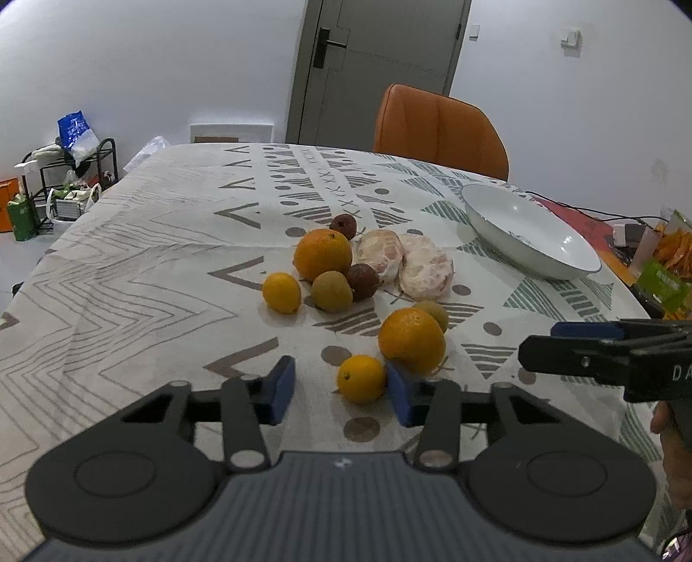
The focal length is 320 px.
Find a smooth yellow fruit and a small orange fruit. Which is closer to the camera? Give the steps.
Smooth yellow fruit: at (361, 377), depth ≈ 15.3 cm
Small orange fruit: at (323, 250), depth ≈ 21.7 cm
Comparison: 15.3 < 21.7
Answer: smooth yellow fruit
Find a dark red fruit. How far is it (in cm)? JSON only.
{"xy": [344, 223], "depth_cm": 28.0}
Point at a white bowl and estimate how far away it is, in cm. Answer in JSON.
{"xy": [524, 231], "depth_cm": 40.0}
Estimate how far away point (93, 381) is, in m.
0.128
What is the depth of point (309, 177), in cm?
39.6
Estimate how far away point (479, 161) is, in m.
0.875
